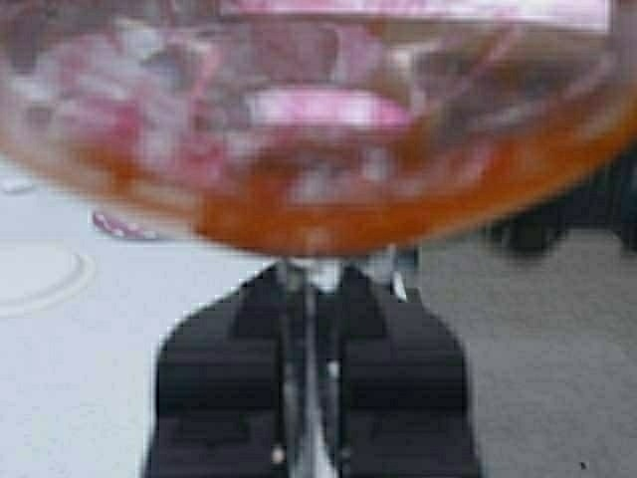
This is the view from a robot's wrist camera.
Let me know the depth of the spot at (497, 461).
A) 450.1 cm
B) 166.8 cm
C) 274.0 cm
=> B
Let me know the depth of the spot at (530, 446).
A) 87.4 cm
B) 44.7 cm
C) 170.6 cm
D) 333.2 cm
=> C
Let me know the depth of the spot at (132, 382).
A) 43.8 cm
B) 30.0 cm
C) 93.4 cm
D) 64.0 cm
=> D
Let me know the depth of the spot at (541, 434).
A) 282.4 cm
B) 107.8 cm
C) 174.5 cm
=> C
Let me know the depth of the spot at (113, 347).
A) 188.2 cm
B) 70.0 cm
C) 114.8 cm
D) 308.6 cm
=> B
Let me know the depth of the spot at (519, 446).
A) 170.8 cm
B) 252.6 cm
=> A
